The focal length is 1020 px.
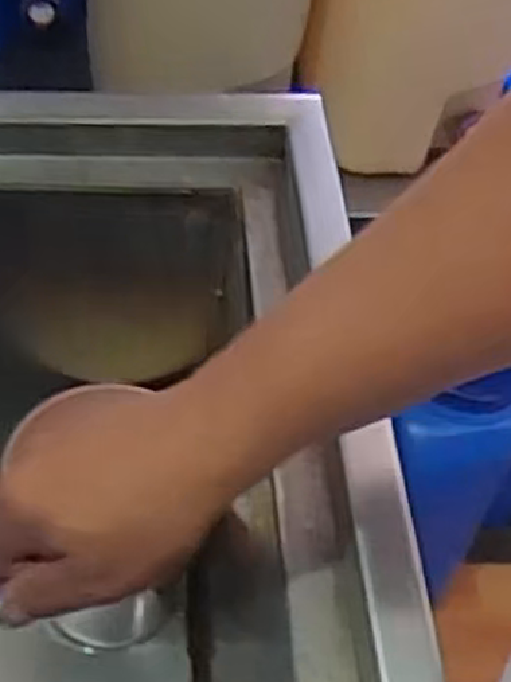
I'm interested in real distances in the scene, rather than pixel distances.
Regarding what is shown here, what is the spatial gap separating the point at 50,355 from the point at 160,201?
0.180 meters

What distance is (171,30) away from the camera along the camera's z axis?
2.794 feet

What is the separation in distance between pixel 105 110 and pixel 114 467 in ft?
0.924

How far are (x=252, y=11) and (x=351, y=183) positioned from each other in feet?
0.576

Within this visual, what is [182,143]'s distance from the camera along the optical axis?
60.3 centimetres

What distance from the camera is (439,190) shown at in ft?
1.234

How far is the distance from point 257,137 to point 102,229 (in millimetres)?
108

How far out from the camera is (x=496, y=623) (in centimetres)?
136.8

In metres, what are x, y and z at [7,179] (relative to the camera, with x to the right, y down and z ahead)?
(-0.146, -0.095, 0.591)

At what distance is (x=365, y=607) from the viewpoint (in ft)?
1.461

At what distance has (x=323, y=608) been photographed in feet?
1.450

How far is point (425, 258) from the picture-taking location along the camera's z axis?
1.193 ft

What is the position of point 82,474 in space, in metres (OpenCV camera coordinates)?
(-0.065, 0.050, 0.377)

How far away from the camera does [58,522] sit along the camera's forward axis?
0.374 m

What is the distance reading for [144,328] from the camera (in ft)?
2.327

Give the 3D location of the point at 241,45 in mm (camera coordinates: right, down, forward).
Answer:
(-14, -252, 881)

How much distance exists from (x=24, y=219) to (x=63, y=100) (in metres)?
0.076
